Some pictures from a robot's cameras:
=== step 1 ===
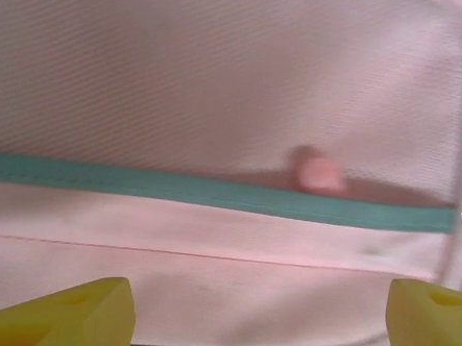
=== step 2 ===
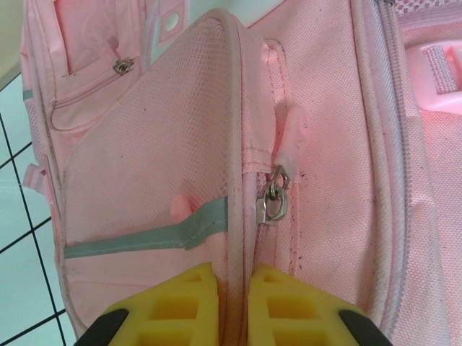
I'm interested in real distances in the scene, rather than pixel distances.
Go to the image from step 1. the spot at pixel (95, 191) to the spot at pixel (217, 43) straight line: 65 mm
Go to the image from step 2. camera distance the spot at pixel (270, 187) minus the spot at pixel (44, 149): -149 mm
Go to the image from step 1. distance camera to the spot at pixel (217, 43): 143 mm
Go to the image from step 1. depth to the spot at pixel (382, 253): 157 mm
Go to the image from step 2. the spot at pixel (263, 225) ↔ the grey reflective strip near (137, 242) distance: 64 mm
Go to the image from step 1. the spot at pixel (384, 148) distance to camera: 150 mm
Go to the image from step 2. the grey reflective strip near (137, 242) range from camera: 124 mm
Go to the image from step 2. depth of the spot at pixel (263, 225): 86 mm
